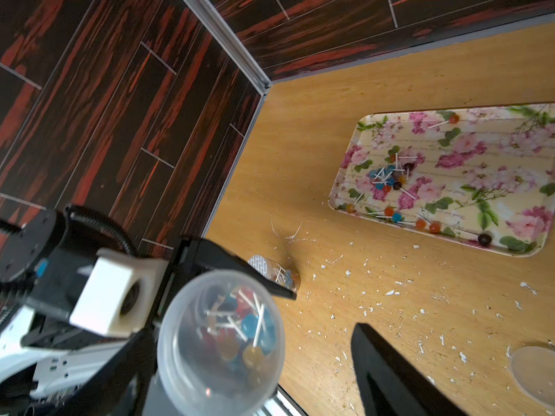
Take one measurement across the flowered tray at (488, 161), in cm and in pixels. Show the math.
Real size ≈ 21.2 cm
Edges: (435, 235), (466, 108)
Size in pixels = √((466 - 435)² + (235 - 108)²) = 131 px
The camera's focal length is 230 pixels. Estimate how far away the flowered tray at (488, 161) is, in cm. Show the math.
Distance from the camera = focal length × real size / size in pixels = 230 × 21.2 / 131 = 37.2 cm
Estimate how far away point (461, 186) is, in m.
0.364
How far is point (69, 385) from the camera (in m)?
0.377
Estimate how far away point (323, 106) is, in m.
0.621
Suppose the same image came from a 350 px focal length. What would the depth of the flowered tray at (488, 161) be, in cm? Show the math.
Distance from the camera = focal length × real size / size in pixels = 350 × 21.2 / 131 = 56.6 cm
